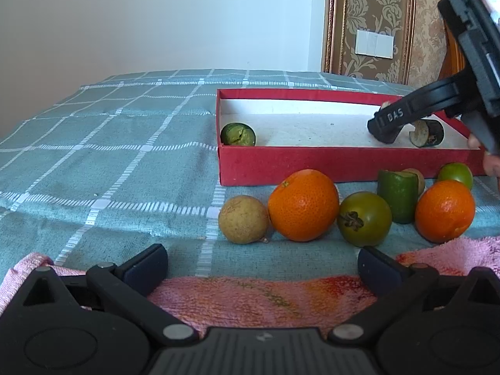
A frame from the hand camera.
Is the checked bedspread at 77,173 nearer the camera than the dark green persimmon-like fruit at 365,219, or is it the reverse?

The dark green persimmon-like fruit.

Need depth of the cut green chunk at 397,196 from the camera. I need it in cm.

18.4 centimetres.

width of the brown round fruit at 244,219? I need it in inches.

1.1 inches.

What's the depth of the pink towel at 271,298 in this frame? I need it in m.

0.118 metres.

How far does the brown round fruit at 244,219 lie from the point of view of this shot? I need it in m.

0.158 metres.

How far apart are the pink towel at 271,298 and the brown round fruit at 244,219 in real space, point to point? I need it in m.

0.051 metres.

